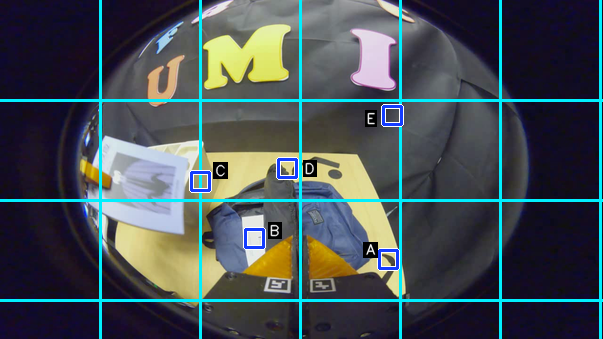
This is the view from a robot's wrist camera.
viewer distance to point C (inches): 16.6
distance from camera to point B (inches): 15.2
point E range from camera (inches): 18.5
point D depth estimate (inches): 24.9
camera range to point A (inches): 14.1
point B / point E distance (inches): 26.8
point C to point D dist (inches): 13.6
